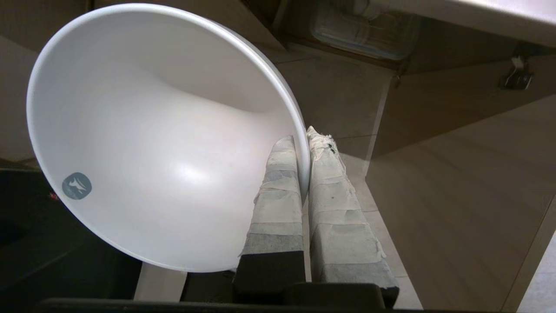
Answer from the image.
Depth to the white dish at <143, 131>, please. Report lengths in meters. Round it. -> 0.16 m.
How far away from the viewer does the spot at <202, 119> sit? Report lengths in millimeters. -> 169 mm.
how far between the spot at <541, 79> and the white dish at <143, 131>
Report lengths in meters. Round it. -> 0.42 m.
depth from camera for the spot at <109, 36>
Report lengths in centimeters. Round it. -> 11 cm.
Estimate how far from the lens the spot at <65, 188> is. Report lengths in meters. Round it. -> 0.14 m.
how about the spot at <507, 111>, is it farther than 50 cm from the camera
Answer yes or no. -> No.
